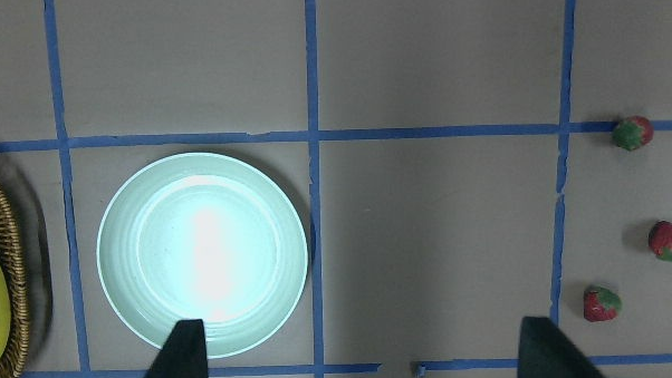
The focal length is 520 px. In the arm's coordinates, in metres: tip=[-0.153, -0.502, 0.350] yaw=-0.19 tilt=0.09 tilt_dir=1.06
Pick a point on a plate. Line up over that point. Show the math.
Plate: pixel (201, 239)
Spot straight below the gripper: (334, 203)
Offset right in the image ≈ -0.128 m
Offset up in the image ≈ -0.032 m
Image right, in the arm's axes = (cos(yaw), sin(yaw)) = (cos(-0.19), sin(-0.19)) = (0.982, -0.189)
Image up, in the arm's axes = (-sin(yaw), cos(yaw)) = (0.189, 0.982)
Move = offset right * image right + offset up * image up = -0.128 * (0.982, -0.189) + (-0.032) * (0.189, 0.982) = (-0.132, -0.007) m
New position = tip + move = (-0.153, -0.502) + (-0.132, -0.007) = (-0.285, -0.509) m
Distance to move = sqrt((-0.132)^2 + (-0.007)^2) = 0.132 m
Lined up before the move (within 0.02 m)? 0.132 >= 0.02, so no
